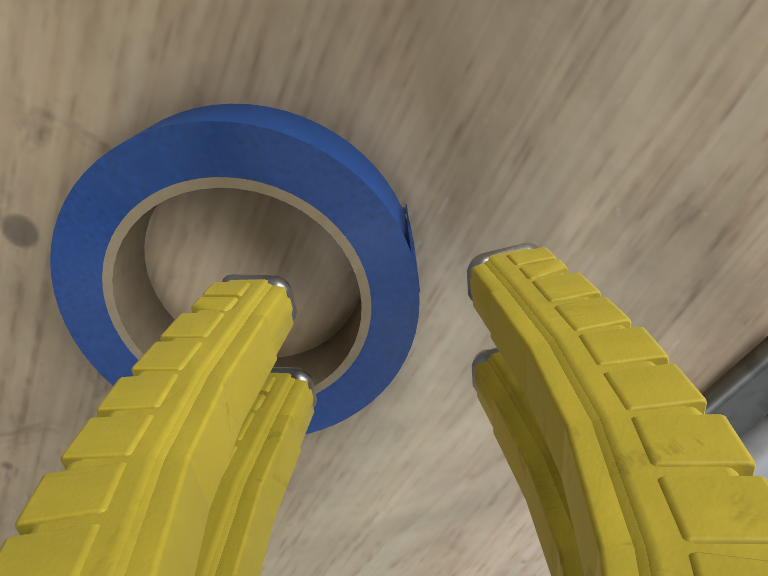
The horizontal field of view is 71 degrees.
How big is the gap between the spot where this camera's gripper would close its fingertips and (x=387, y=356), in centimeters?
3.2

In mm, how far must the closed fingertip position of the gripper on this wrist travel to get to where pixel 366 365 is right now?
35

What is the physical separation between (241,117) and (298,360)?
0.093 metres

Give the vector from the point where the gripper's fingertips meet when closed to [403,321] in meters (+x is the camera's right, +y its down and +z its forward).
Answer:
(0.005, -0.004, 0.024)

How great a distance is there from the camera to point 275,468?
0.414 feet

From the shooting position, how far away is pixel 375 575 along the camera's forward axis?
273 mm

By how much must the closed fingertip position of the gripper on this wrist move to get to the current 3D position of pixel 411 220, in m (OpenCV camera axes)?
(0.008, -0.037, 0.035)

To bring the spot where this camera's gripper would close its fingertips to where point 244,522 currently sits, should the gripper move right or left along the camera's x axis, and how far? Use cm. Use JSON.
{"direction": "left", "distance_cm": 2.9}

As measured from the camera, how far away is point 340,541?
10.24 inches

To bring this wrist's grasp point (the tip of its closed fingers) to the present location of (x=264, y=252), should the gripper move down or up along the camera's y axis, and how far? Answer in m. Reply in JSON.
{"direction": "up", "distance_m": 0.027}

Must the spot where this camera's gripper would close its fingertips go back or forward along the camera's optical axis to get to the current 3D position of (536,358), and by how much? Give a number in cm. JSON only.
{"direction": "back", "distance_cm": 4.8}

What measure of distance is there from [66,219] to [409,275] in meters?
0.100

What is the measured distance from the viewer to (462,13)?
0.496 ft

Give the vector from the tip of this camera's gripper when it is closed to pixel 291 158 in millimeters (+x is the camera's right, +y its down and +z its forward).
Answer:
(-26, -50, -1)

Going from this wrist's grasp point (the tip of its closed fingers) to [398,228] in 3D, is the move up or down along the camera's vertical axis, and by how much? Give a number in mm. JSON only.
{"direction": "up", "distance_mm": 32}

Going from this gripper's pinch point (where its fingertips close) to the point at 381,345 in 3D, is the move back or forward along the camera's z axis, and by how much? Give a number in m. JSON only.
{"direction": "forward", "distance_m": 0.029}

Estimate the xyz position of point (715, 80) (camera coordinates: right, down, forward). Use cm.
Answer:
(9.8, -6.1, 16.0)

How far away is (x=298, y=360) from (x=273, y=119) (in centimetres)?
9.0

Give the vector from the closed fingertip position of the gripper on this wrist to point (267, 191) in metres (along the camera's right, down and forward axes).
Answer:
(-0.033, -0.041, 0.004)

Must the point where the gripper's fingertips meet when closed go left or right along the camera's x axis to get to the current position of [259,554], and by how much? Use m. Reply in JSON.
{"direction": "left", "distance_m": 0.027}
